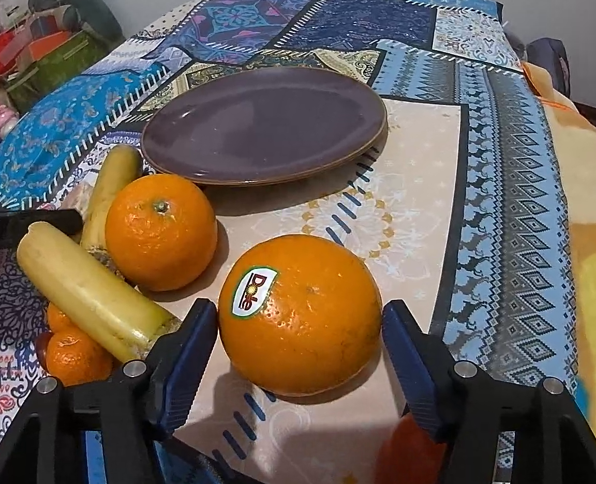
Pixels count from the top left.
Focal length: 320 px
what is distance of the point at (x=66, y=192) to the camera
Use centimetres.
It's 24.5 cm away.

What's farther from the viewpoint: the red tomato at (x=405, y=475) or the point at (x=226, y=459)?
The point at (x=226, y=459), it's more distant.

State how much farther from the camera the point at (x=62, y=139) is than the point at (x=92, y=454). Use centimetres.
Around 18.0 cm deeper.

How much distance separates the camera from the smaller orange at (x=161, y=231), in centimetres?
Approximately 14.4 cm.

